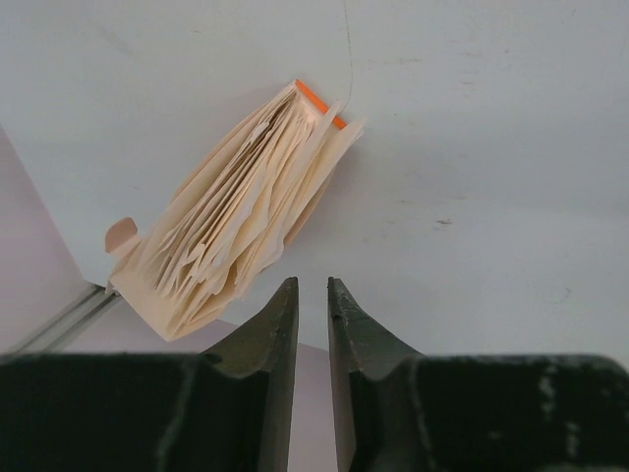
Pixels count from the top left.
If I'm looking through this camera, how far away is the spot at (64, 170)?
40.6 centimeters
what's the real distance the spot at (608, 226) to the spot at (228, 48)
26.2 centimeters
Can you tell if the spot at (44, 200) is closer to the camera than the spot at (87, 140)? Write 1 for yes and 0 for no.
0
